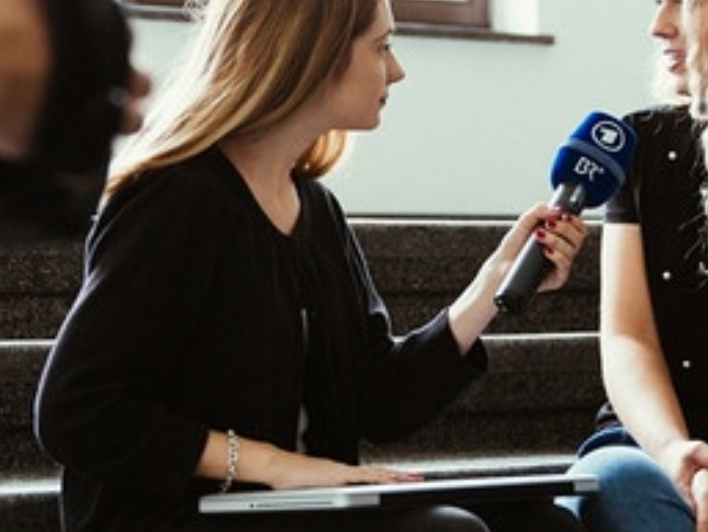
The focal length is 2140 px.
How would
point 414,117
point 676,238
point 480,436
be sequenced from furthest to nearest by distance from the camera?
point 414,117 → point 480,436 → point 676,238

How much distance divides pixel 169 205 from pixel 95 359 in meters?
0.21

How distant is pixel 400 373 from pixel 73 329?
51cm

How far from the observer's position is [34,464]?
295 centimetres

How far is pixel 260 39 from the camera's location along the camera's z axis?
2572mm

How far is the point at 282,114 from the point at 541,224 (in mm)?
345

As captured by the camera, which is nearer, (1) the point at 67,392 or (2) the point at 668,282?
(1) the point at 67,392

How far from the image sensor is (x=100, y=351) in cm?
240

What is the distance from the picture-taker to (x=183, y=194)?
8.21 feet

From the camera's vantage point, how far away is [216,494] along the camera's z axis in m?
2.42

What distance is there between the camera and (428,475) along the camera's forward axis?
9.98 feet

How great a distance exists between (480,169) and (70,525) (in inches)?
128

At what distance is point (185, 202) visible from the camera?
250 cm

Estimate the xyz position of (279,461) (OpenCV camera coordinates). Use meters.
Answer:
(-0.08, 0.22, 2.44)

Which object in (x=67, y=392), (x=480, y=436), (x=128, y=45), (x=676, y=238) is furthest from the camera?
(x=480, y=436)

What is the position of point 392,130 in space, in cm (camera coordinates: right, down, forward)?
(10, -35, 551)

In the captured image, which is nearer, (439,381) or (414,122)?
(439,381)

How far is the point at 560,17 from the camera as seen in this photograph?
576 centimetres

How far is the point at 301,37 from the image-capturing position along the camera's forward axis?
2577mm

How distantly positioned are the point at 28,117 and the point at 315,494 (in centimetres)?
177

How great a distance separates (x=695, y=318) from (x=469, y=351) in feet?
0.99

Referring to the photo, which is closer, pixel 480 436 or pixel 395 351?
pixel 395 351

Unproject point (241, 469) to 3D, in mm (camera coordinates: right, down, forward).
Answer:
(-128, 231, 2433)
